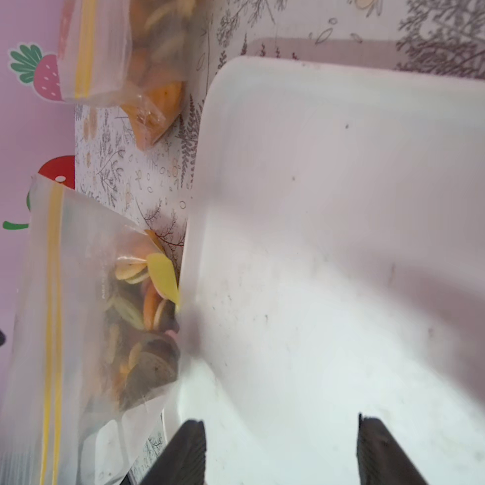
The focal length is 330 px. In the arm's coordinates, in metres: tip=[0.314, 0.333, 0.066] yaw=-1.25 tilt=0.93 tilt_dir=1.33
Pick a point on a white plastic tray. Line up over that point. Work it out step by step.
White plastic tray: at (471, 261)
Spot straight below the gripper: (378, 392)
Offset right in the image ~ 0.033 m
Offset up in the image ~ 0.048 m
Image right, in the arm's axes = (cos(yaw), sin(yaw)) = (cos(-1.25), sin(-1.25)) = (0.315, -0.949)
Image up, in the arm's axes = (-sin(yaw), cos(yaw)) = (0.949, 0.315)
Move = offset right * image right + offset up * image up = 0.033 * (0.315, -0.949) + 0.048 * (0.949, 0.315) = (0.056, -0.016) m
Target = tip + move = (0.314, 0.333) + (0.056, -0.016) = (0.370, 0.317) m
Distance to move = sqrt(0.056**2 + (-0.016)**2) = 0.058 m
Lined up already (within 0.02 m)? 0.058 >= 0.02, so no
